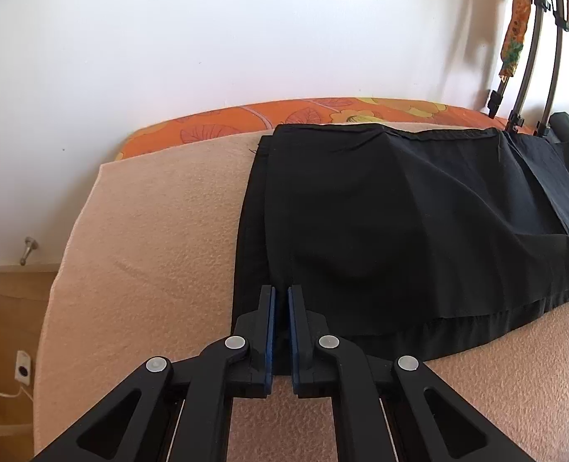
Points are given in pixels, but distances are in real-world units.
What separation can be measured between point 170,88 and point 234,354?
13.09 inches

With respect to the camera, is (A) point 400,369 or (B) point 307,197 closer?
(A) point 400,369

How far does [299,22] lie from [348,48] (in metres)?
0.07

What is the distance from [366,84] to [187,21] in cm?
25.1

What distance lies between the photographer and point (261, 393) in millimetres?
65

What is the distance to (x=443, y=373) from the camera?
10.3cm

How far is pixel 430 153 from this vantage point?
211 mm

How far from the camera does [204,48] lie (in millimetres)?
241

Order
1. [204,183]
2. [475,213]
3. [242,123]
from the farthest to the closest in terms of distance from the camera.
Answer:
[242,123], [204,183], [475,213]

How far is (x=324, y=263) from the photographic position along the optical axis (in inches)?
5.71

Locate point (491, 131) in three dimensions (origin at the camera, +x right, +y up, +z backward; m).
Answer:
(0.277, 0.131, -0.239)

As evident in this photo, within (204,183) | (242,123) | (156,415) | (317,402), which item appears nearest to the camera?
(156,415)

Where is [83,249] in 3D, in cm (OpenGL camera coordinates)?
(-16.4, -1.6, -16.1)

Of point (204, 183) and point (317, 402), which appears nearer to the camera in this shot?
point (317, 402)

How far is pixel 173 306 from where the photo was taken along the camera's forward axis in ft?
0.45

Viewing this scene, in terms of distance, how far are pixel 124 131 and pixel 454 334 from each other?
0.44 metres

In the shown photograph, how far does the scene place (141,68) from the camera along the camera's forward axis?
0.788ft

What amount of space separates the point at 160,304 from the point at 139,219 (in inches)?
3.08

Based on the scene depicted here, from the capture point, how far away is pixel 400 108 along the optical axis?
29.7 centimetres

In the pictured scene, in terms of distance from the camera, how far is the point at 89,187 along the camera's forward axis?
36.5 centimetres

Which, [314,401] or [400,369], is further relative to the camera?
[314,401]

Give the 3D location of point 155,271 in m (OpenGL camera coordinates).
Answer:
(-0.085, -0.027, -0.153)

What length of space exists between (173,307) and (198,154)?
0.15 metres
